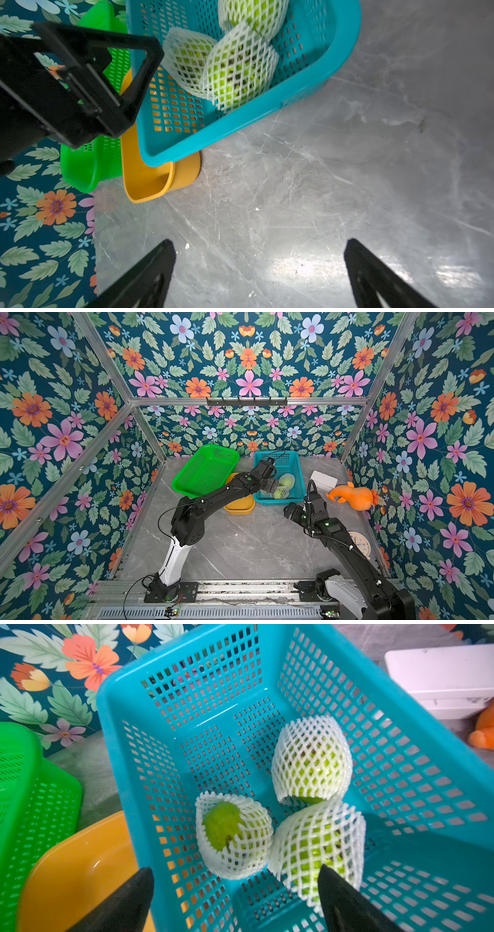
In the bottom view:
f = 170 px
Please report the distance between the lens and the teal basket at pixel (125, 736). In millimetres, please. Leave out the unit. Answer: 186
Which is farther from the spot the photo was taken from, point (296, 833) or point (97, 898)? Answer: point (97, 898)
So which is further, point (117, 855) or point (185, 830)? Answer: point (117, 855)
